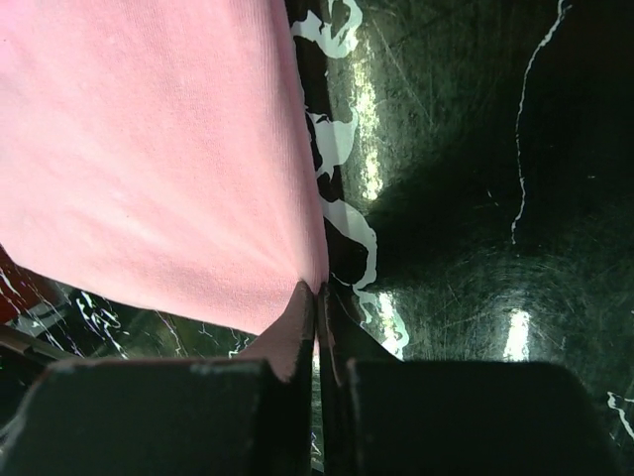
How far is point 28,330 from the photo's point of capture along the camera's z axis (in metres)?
0.381

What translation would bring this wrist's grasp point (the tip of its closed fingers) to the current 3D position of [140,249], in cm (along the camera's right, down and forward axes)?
(-8.7, -1.6, 4.0)

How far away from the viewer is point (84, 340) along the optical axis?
1.043 ft

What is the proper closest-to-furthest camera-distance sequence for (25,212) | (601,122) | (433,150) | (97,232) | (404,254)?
(601,122)
(433,150)
(404,254)
(97,232)
(25,212)

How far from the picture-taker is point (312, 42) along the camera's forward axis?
0.103 meters

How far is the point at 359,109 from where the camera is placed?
0.107 metres

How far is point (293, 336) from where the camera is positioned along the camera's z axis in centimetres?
9.4

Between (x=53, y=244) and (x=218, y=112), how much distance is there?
164 millimetres

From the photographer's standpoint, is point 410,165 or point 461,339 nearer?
point 410,165

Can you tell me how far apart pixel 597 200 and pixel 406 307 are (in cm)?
6.7

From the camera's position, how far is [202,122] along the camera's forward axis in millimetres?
130

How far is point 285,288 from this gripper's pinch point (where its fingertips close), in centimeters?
1.3

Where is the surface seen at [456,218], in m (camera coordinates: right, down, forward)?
(0.039, -0.007, 0.111)

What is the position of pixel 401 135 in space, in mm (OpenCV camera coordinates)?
(22, -29, 106)

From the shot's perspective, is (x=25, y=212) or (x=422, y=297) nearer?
(x=422, y=297)

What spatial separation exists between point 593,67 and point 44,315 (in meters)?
0.403

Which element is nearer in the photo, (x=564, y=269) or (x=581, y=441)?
(x=581, y=441)

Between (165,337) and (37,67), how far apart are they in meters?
0.158

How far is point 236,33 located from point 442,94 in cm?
5.8

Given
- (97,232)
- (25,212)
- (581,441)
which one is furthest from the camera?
(25,212)

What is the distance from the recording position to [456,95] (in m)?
0.094

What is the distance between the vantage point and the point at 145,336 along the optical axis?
255 mm

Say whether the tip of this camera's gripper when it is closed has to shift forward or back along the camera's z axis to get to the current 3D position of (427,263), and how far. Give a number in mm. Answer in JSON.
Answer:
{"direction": "back", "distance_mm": 25}

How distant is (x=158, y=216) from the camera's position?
167 millimetres

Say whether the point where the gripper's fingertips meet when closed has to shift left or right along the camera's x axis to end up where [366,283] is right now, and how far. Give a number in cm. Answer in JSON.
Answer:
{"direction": "right", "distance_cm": 1.8}

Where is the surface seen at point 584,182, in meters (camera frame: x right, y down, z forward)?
(0.063, -0.014, 0.091)

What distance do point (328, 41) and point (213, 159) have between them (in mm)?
58
